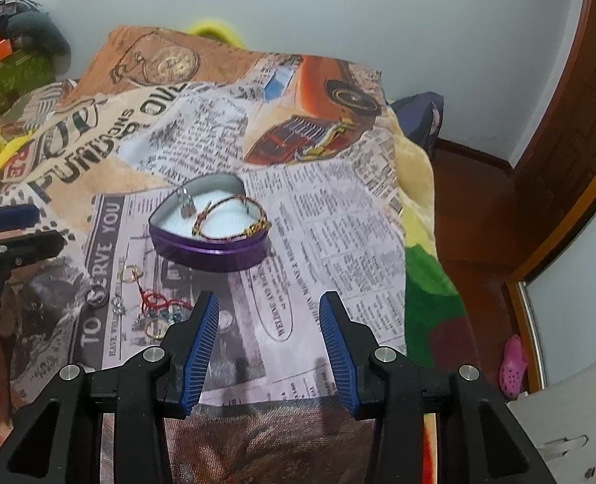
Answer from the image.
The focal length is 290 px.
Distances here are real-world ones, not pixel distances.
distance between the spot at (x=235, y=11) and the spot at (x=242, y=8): 3.9 cm
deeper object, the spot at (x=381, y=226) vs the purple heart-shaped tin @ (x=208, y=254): The spot at (x=381, y=226)
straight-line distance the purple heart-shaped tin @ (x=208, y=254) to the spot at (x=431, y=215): 40.4 cm
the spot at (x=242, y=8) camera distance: 99.8 cm
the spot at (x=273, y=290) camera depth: 22.2 cm
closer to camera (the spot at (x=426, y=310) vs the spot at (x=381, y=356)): The spot at (x=381, y=356)
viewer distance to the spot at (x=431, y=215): 47.3 cm
